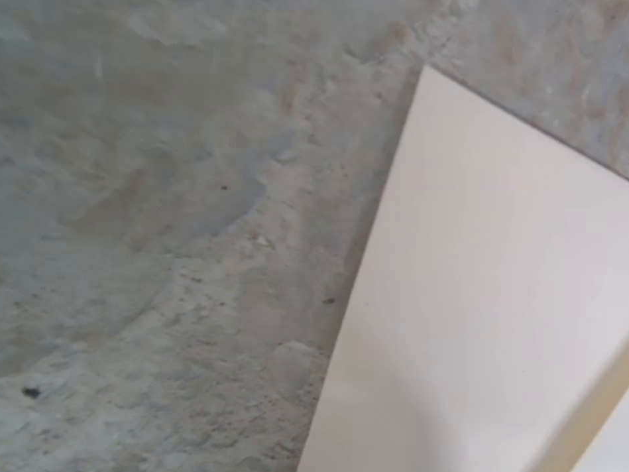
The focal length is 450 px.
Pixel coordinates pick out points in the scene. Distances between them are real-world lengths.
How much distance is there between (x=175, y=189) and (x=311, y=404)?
5.2 centimetres

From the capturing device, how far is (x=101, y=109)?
0.336 feet

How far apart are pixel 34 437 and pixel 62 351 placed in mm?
18

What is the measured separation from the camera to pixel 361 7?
0.345ft

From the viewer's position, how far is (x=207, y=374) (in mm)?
103

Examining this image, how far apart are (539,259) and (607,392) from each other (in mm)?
44

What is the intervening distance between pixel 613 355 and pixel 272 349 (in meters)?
0.094

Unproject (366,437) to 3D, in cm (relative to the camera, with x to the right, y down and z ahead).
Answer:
(1.2, 4.7, 10.5)

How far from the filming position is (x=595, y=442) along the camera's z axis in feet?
0.357

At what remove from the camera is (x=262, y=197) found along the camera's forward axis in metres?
0.104

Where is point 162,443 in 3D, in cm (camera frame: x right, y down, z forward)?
(-3.3, 4.3, 10.3)

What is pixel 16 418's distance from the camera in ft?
0.332

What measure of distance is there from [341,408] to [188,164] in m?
0.060

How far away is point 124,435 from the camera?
0.102m

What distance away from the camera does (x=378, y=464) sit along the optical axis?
0.105 m

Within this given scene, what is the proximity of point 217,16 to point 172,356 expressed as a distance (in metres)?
0.066

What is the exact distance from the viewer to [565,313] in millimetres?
108

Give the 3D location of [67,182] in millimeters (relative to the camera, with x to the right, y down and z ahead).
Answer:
(-46, -8, 102)
